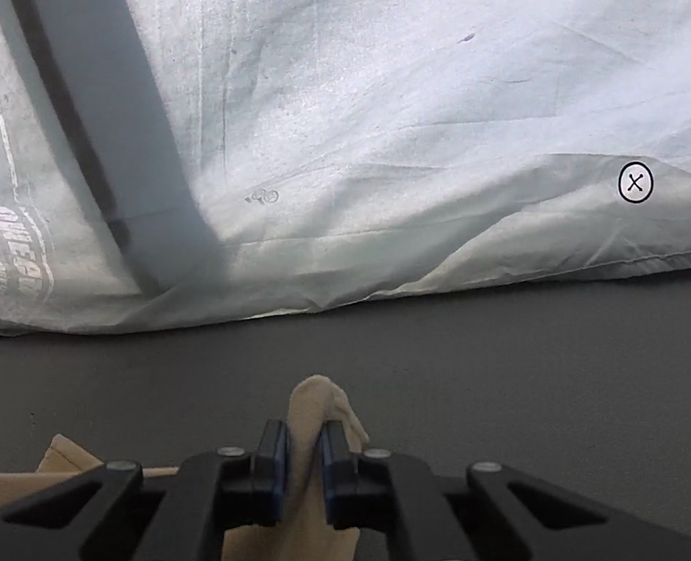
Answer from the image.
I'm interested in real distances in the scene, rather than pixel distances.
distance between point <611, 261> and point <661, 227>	5 centimetres
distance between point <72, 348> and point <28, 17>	23 centimetres
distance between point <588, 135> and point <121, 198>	28 centimetres
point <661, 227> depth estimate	29 centimetres
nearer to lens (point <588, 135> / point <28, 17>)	Point <28, 17>
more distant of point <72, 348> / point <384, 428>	Point <72, 348>
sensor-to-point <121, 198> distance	28 centimetres
